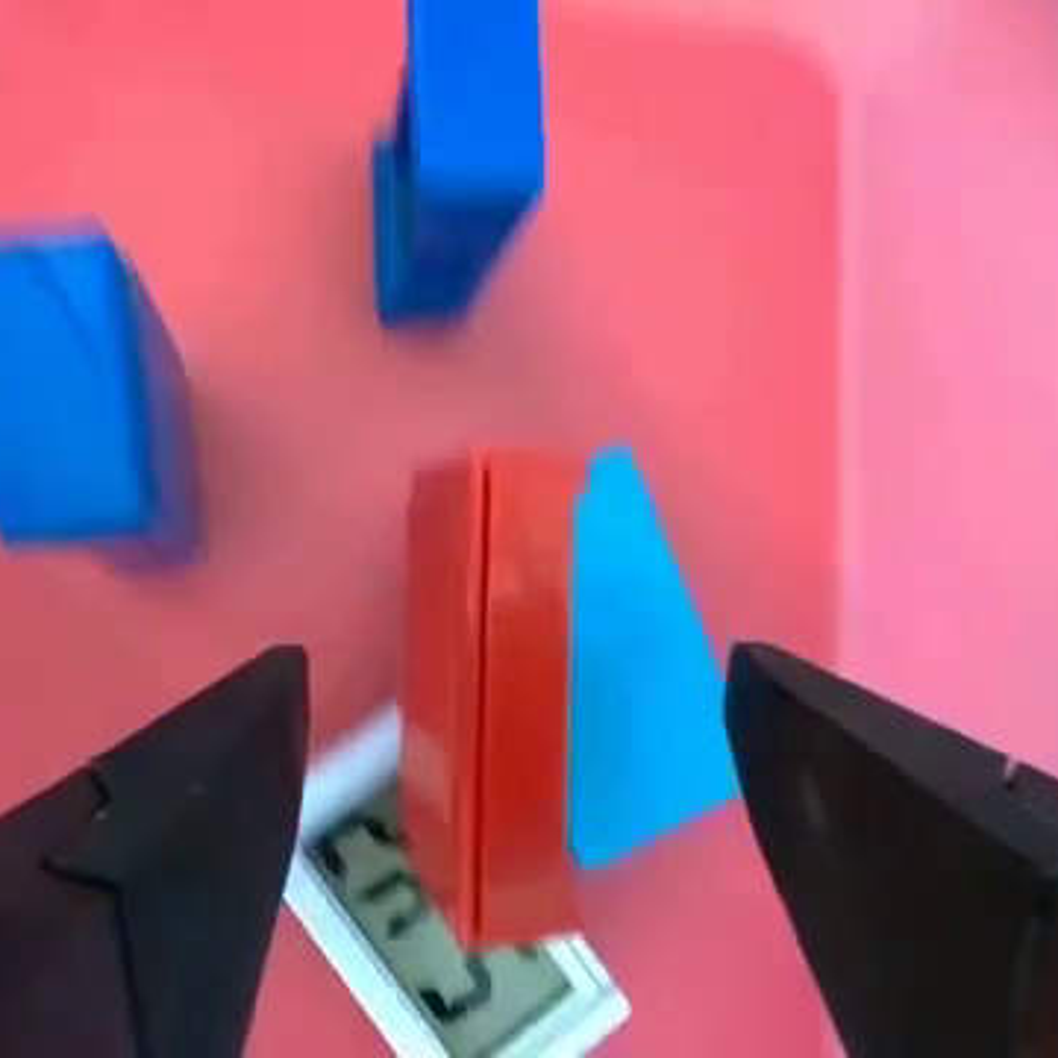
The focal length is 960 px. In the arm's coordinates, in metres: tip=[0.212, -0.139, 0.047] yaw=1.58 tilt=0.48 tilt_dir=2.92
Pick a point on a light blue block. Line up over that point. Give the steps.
Light blue block: pixel (645, 683)
Where the gripper would land: (515, 680)
Offset right in the image ≈ 0.029 m
Offset up in the image ≈ -0.003 m
Image right, in the arm's axes = (cos(yaw), sin(yaw)) = (cos(1.58), sin(1.58)) = (-0.009, 1.000)
Image up, in the arm's axes = (-sin(yaw), cos(yaw)) = (-1.000, -0.009)
Move = offset right × image right + offset up × image up = 0.029 × (-0.009, 1.000) + (-0.003) × (-1.000, -0.009) = (0.003, 0.029) m
Target = tip + move = (0.212, -0.139) + (0.003, 0.029) = (0.215, -0.110) m
Distance to move = √(0.003² + 0.029²) = 0.029 m
Already lined up (within 0.02 m)? 0.029 ≥ 0.02, so no
